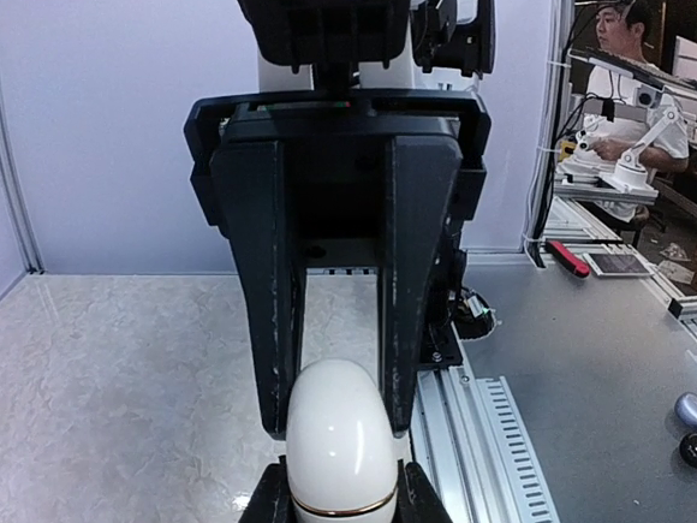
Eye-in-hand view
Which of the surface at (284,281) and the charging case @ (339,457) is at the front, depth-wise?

The charging case @ (339,457).

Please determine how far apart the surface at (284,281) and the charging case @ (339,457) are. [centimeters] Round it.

5 centimeters.

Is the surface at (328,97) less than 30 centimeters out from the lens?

Yes.

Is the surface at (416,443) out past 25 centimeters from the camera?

Yes.

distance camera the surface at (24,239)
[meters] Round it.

0.71 meters.

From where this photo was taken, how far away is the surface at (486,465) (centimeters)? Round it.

38 centimeters.

